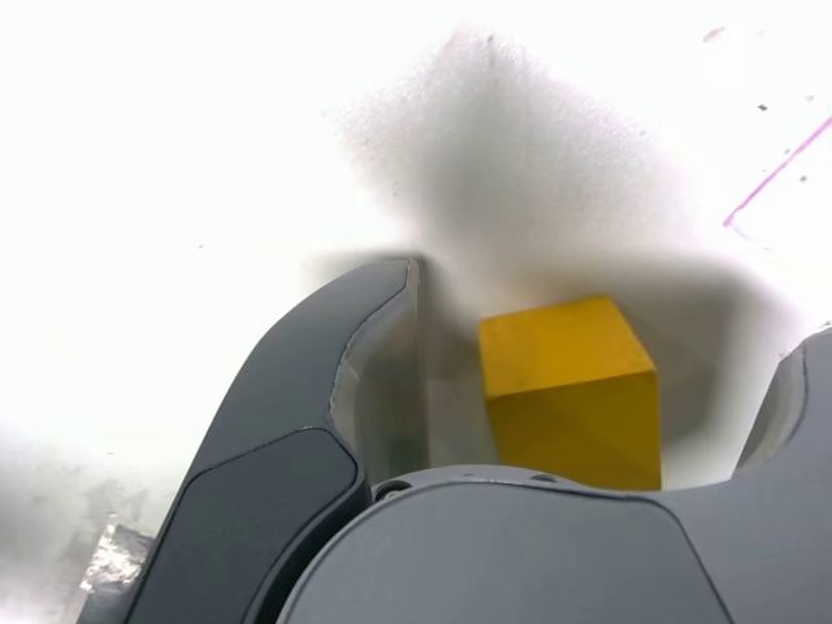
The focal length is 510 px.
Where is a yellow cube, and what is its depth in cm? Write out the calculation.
Position in the image: (571, 391)
Endpoints: (487, 405), (658, 390)
Apparent size = sqrt((658 - 487)**2 + (405 - 390)**2) = 172 px
True size ~ 3.9 cm
Distance = focal length * true size / apparent size = 510 * 3.9 / 172 = 11.6 cm
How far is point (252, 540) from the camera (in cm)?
6.2
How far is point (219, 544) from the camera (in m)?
0.062
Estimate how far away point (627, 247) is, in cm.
14.1
